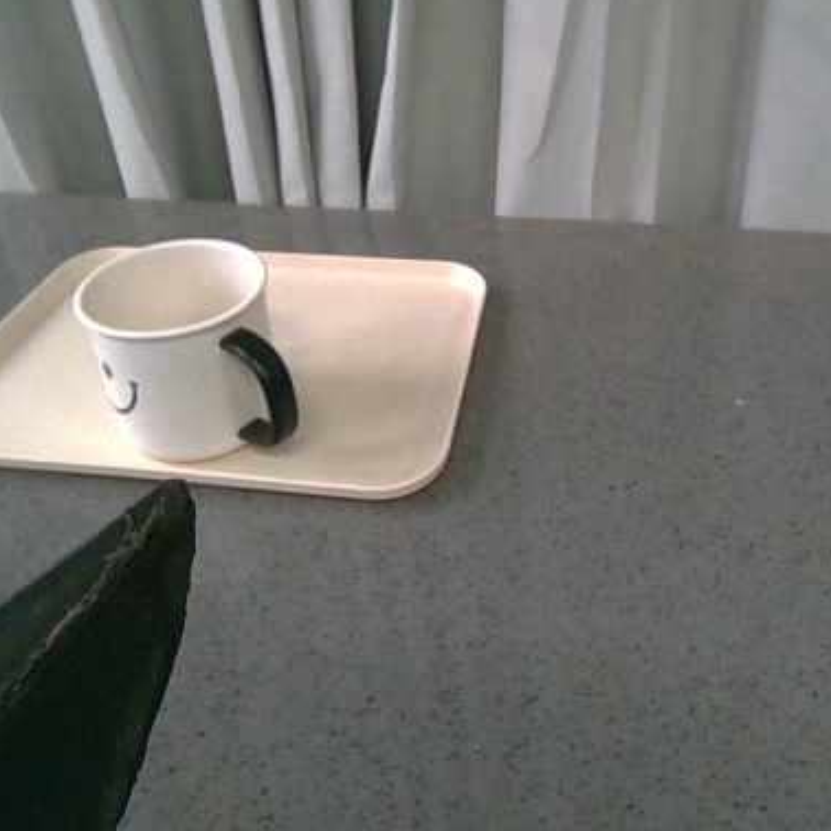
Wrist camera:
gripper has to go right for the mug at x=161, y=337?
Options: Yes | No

No

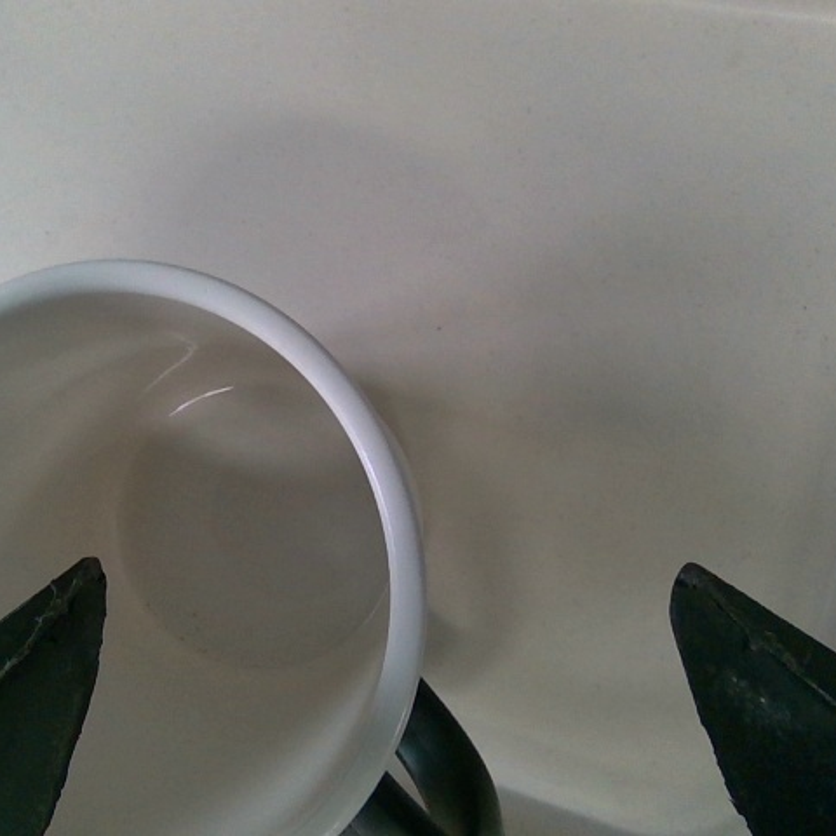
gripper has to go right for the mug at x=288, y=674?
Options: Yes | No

No

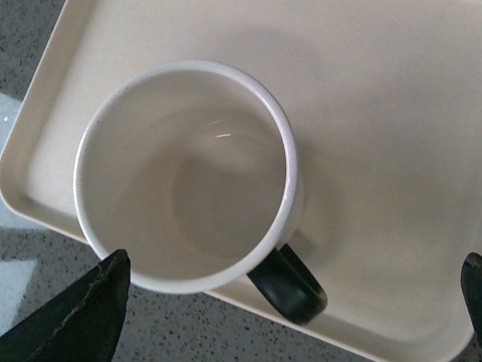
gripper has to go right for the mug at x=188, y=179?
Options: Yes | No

No

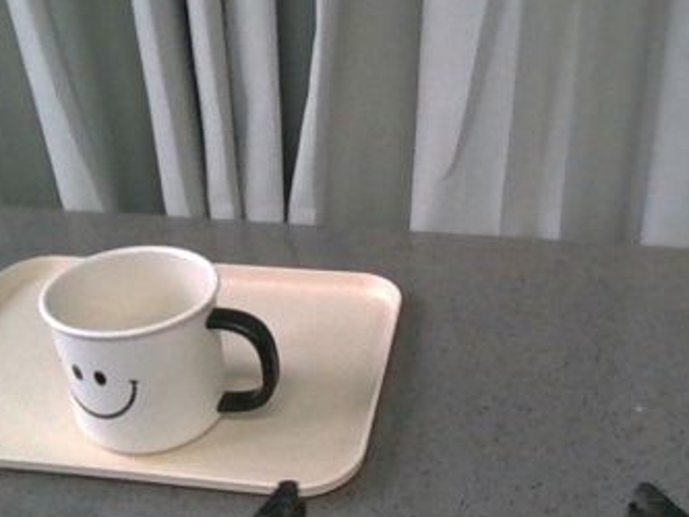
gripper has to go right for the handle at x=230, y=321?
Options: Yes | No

No

